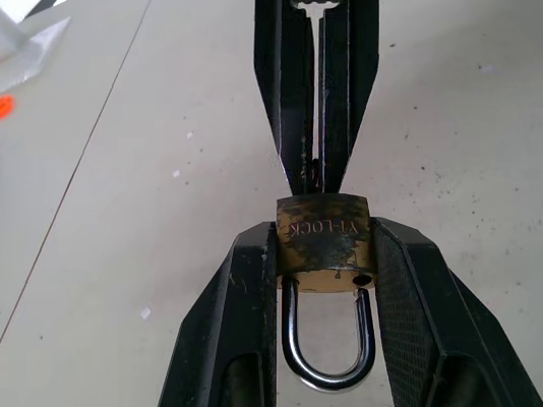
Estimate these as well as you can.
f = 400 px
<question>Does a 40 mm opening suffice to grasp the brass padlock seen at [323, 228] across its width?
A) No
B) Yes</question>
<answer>B</answer>
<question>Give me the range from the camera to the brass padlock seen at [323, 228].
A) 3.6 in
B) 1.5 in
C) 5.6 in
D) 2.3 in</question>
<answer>A</answer>
